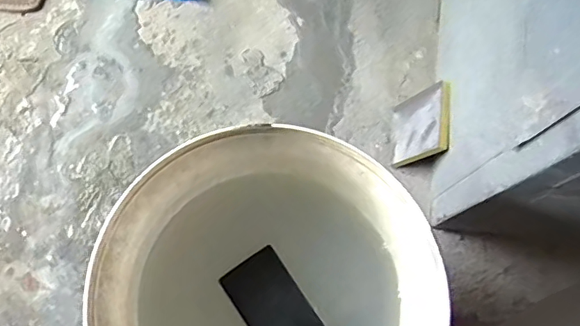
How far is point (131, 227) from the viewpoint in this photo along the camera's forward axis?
0.492m

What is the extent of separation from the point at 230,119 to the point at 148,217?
0.352 m

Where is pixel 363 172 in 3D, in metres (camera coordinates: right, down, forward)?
(0.068, 0.008, 0.498)

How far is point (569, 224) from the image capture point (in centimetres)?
62.4

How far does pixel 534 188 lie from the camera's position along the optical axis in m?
0.500

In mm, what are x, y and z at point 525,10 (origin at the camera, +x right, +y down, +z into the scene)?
(218, -142, 506)

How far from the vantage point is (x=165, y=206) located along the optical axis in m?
0.539

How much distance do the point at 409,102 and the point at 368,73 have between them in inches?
3.88

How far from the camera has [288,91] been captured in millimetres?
842

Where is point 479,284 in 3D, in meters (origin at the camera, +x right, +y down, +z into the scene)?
(0.263, 0.169, 0.748)

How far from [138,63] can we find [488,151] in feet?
1.860

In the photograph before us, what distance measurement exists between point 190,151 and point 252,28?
473mm

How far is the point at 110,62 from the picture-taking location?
863mm

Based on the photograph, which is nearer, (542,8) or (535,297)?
(542,8)

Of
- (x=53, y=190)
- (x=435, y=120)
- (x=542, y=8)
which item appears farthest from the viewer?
(x=53, y=190)

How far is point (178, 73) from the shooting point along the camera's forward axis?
2.831 feet

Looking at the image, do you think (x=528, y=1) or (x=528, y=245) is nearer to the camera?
(x=528, y=1)

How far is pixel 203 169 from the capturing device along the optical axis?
53.6 cm

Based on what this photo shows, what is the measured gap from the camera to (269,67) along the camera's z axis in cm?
86.2

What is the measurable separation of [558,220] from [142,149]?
58.5cm

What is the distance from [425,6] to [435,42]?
66 millimetres

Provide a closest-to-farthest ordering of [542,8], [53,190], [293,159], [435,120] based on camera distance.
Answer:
1. [542,8]
2. [293,159]
3. [435,120]
4. [53,190]

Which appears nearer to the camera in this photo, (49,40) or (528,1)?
(528,1)
